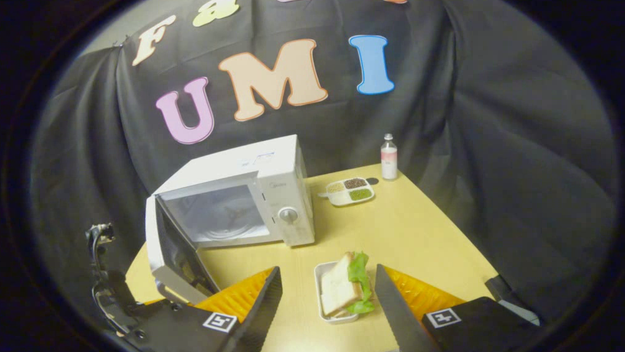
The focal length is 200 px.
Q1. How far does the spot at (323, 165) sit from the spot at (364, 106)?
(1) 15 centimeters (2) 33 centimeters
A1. 2

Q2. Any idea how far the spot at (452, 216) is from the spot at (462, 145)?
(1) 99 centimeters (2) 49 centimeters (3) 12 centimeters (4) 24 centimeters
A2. 2

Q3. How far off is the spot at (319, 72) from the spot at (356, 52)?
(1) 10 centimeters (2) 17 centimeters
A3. 2

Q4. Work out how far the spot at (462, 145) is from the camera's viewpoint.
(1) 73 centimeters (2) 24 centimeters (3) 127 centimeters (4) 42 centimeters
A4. 1

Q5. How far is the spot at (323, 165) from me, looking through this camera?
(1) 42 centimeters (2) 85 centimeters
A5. 2

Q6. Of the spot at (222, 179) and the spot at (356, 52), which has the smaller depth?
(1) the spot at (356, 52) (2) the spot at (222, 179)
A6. 2

